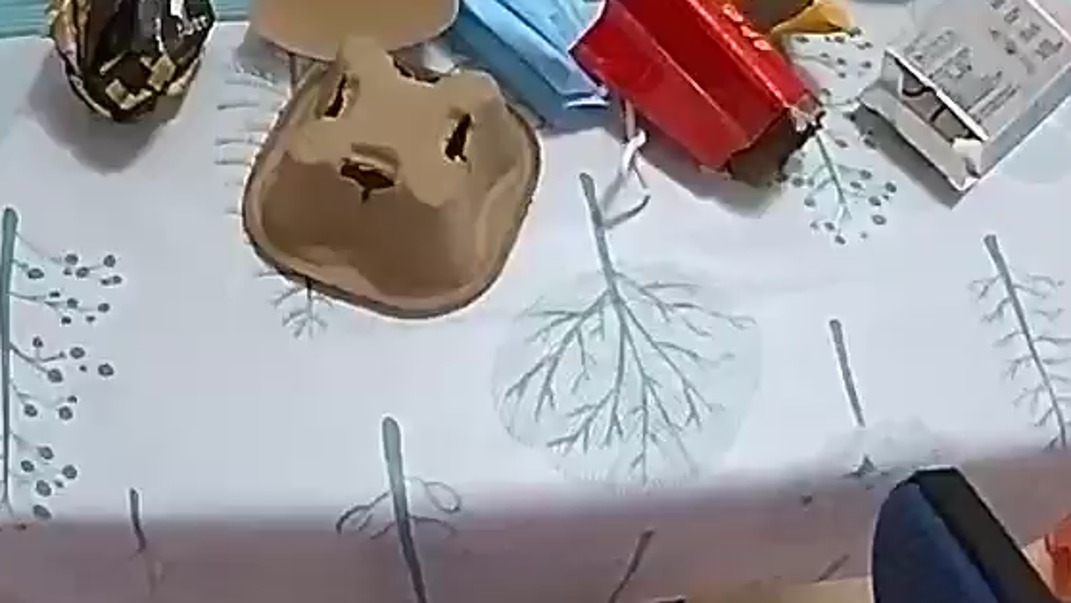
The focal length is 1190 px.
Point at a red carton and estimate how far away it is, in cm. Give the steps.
Position in the image: (691, 48)
Opposite edges: (647, 122), (747, 22)
Apparent span = √((747 - 647)² + (122 - 22)²) = 141 px
True span ≈ 5.6 cm
Depth = focal length · true span / apparent span = 1190 · 5.6 / 141 = 47.3 cm
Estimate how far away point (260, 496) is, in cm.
38.7
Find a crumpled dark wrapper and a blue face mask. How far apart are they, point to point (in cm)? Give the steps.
Crumpled dark wrapper: at (129, 31), depth ≈ 44.2 cm
Blue face mask: at (523, 25), depth ≈ 46.9 cm
Gap in the image plane ≈ 15.2 cm
Depth gap = 46.9 - 44.2 = 2.7 cm
Total distance = √(gap in the image plane² + depth gap²) = √(15.2² + 2.7²) = 15.4 cm
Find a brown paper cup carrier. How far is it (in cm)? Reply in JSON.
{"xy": [392, 185], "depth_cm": 41.3}
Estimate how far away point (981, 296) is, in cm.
43.0
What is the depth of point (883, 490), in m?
0.40
